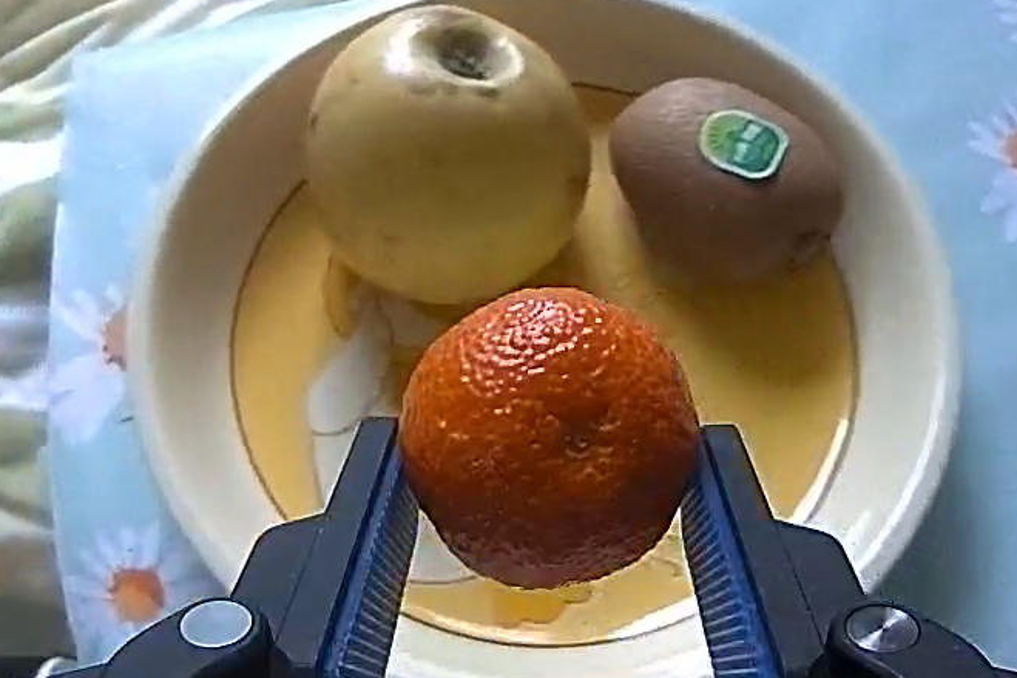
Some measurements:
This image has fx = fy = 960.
1. Would a 0.077 m slot accommodate the small mandarin widthwise?
yes
2. Find the true width of the kiwi. Reply in plain English.
Looks like 0.055 m.
3. Find the depth of the yellow apple. Reply in plain English.
Approximately 0.206 m.
4. What's the length of the vector from the yellow apple near (445, 150) to the cream bowl near (915, 250)? Reply in plain English.
Looks like 0.119 m.
